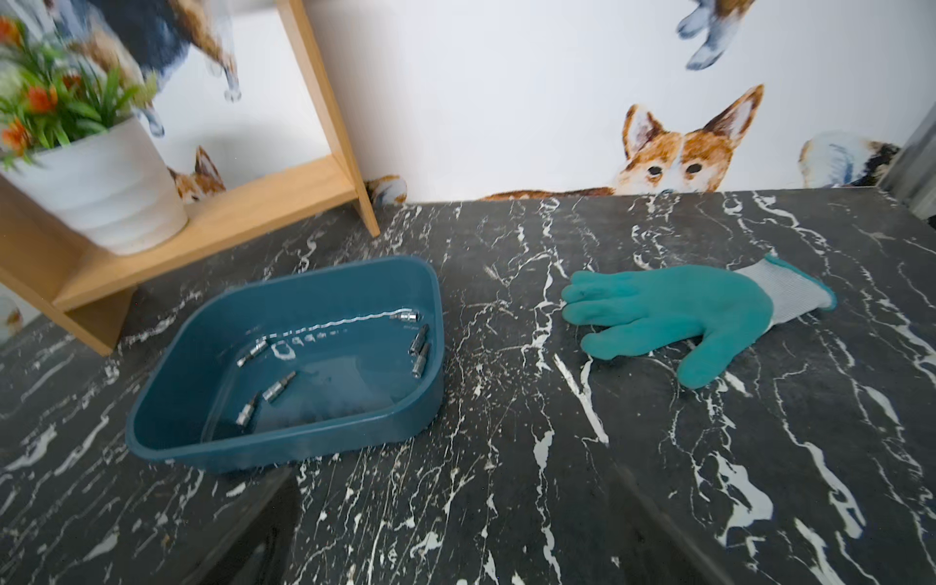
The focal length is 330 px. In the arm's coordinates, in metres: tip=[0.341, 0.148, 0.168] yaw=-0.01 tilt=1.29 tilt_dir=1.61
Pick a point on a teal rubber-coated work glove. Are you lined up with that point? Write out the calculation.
Teal rubber-coated work glove: pixel (658, 307)
Where the gripper would land, going straight down: (494, 584)
Gap right in the picture: about 0.165 m
Gap up in the picture: about 0.181 m
Picture right, in the arm's axes = (cos(yaw), sin(yaw)) = (cos(-0.01), sin(-0.01)) = (1.000, -0.010)
Picture up, in the arm's axes = (-sin(yaw), cos(yaw)) = (0.010, 1.000)
Move = gap right * picture right + gap up * picture up = 0.165 * (1.000, -0.010) + 0.181 * (0.010, 1.000) = (0.167, 0.179) m
Target = tip + move = (0.341, 0.148) + (0.167, 0.179) = (0.508, 0.327) m
Length of the move = sqrt(0.167^2 + 0.179^2) = 0.245 m
Lined up (within 0.02 m)? 0.245 >= 0.02, so no
